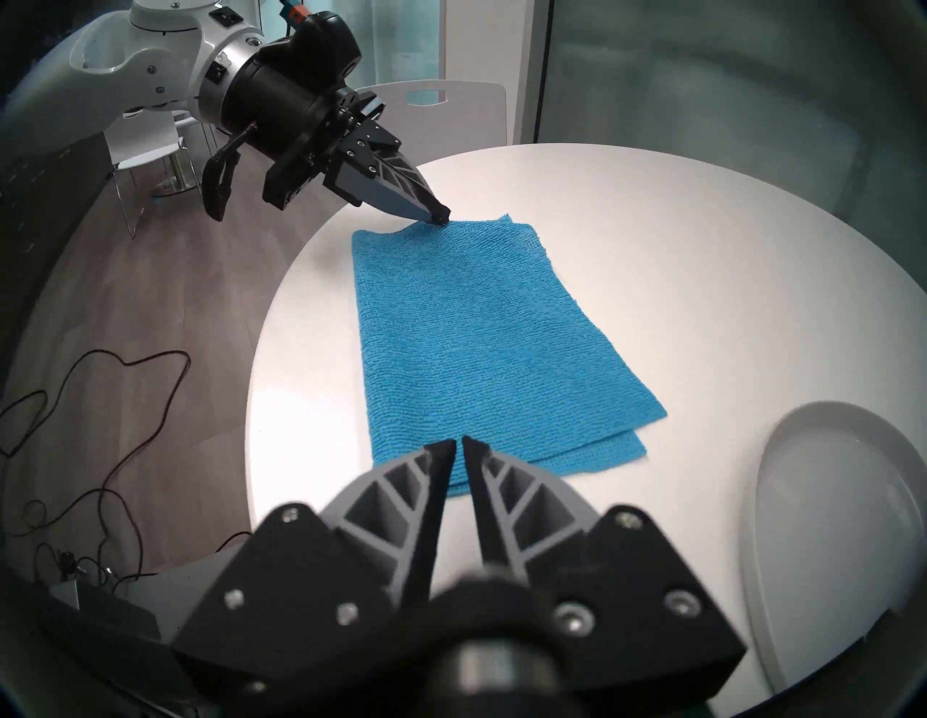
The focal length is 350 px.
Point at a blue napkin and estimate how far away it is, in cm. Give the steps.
Location: (478, 345)
Edges: (363, 360), (606, 338)
Span in the image = √((606 − 363)² + (360 − 338)²) = 244 px
True span ≈ 14.8 cm
Distance = focal length × true span ÷ span in the image = 350 × 14.8 ÷ 244 = 21.2 cm
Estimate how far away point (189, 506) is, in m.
0.837
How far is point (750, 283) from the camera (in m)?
0.281
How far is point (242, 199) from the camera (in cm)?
235.6
